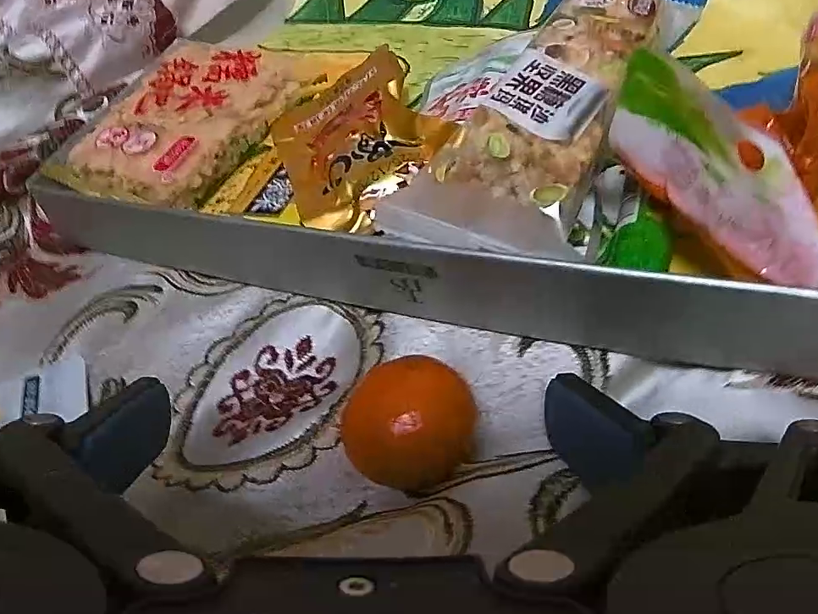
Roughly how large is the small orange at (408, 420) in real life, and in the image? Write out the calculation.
True size ≈ 3.3 cm
Endpoints: (395, 488), (421, 355)
Apparent size = √((421 − 395)² + (488 − 355)²) = 136 px
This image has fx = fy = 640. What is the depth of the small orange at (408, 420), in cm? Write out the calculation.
Depth = focal length × true size / apparent size = 640 × 3.3 / 136 = 15.5 cm
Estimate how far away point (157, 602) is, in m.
0.05
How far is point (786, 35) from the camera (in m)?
0.24
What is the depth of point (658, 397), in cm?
14.0
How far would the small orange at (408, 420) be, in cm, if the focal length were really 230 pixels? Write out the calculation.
Depth = focal length × true size / apparent size = 230 × 3.3 / 136 = 5.6 cm
